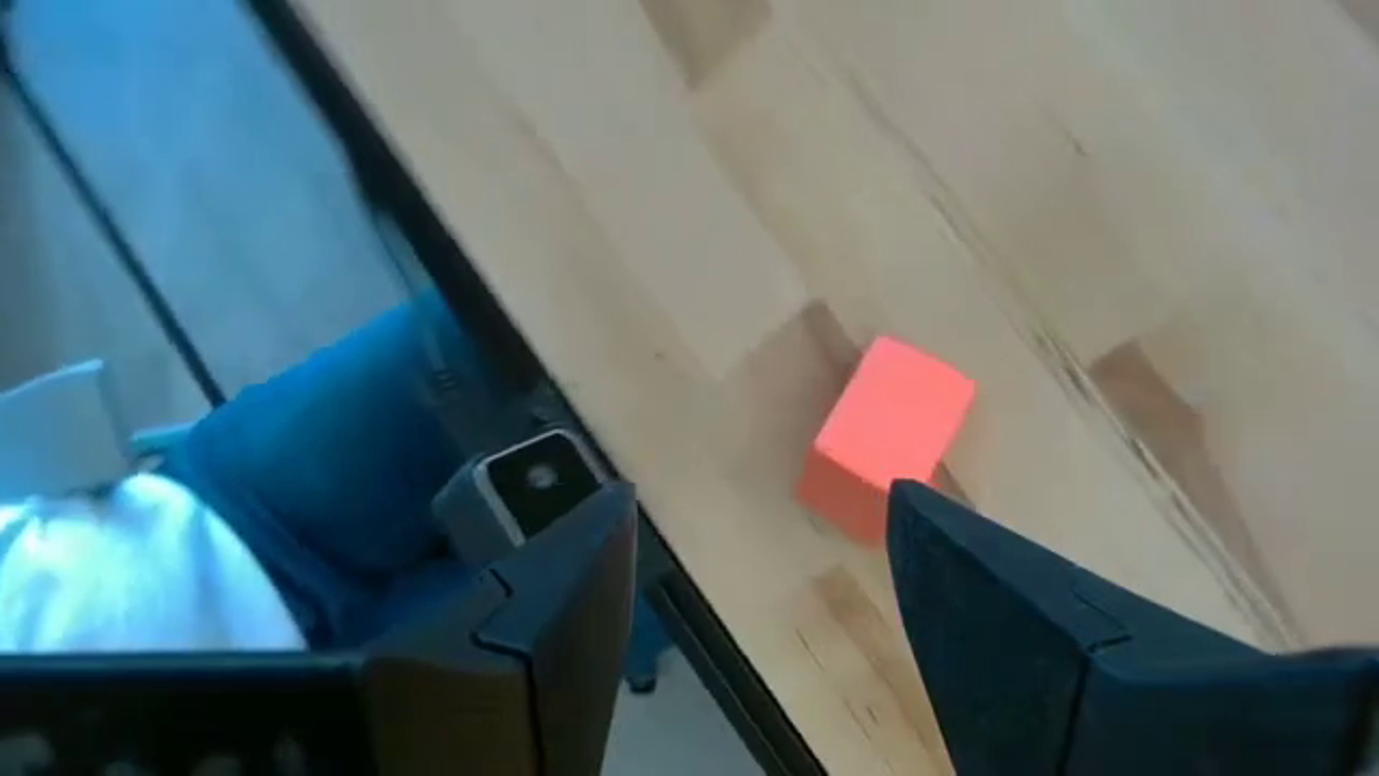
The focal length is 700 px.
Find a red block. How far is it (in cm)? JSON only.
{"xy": [888, 434], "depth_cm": 18.2}
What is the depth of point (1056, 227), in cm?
17.3
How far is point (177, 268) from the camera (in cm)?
169.9
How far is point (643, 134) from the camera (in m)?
0.22
